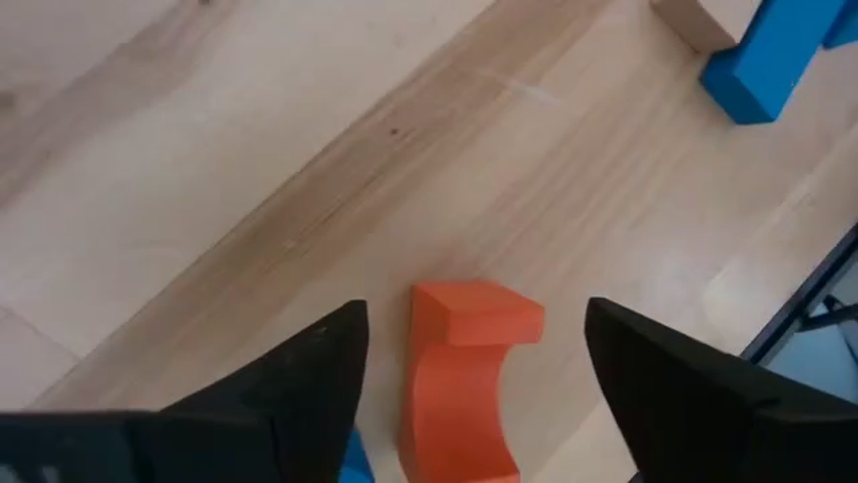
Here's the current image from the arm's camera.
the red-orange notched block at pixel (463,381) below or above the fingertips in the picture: below
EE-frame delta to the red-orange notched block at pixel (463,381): 1 mm left; 30 mm down; 15 mm forward
